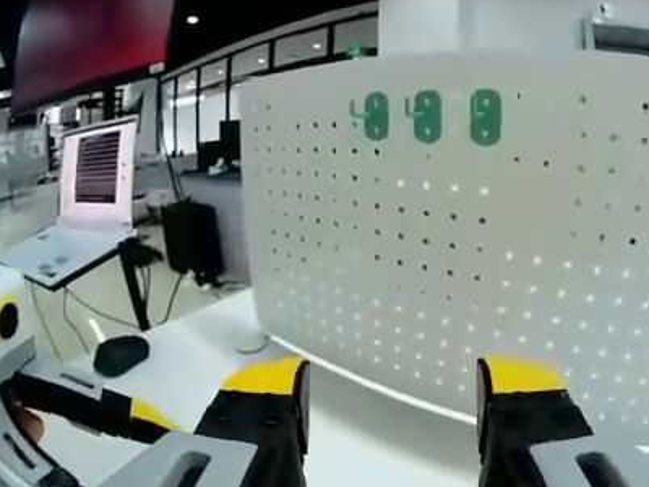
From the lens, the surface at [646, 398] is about 18.7cm away.
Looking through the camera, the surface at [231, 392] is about 8.7cm away.
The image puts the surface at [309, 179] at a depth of 37.2cm.
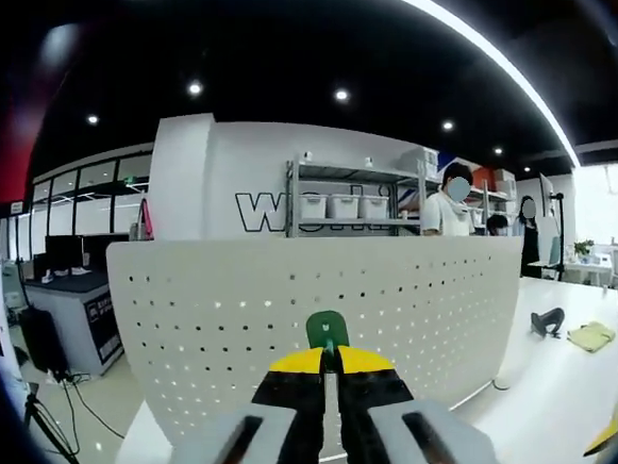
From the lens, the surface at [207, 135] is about 219.4cm away.
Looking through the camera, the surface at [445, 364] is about 27.3cm away.
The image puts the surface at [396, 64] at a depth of 186.1cm.
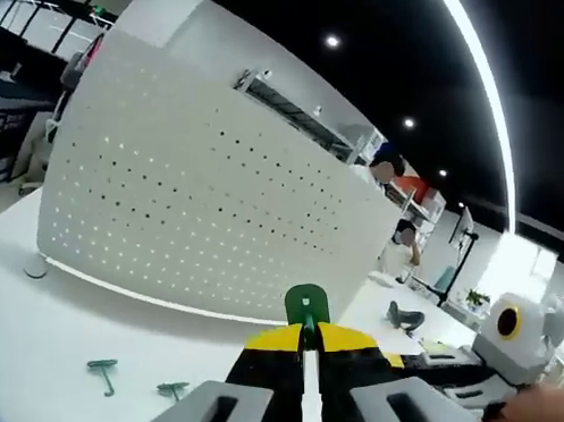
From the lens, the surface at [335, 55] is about 261.5cm away.
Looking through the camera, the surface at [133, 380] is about 19.4cm away.
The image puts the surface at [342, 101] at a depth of 312.6cm.
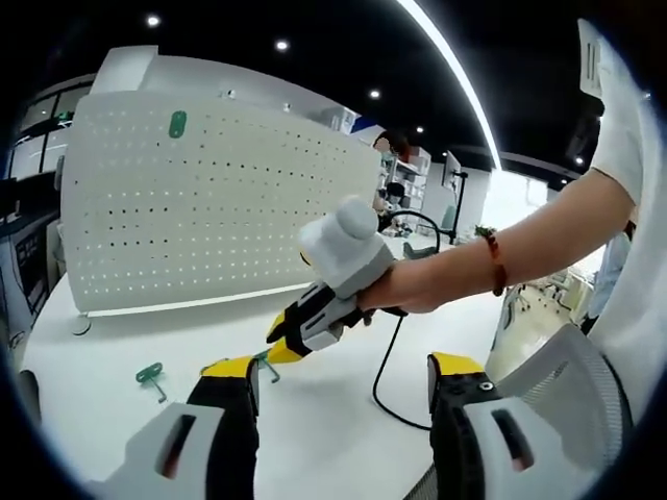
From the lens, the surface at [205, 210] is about 31.2cm away.
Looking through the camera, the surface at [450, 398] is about 6.3cm away.
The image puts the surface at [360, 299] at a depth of 20.3cm.
